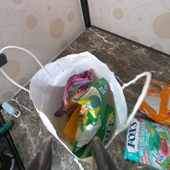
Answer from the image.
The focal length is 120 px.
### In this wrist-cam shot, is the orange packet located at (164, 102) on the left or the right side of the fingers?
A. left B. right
B. right

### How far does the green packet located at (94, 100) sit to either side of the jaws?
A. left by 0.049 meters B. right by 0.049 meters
B. right by 0.049 meters

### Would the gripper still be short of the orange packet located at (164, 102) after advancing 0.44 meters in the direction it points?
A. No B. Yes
A. No

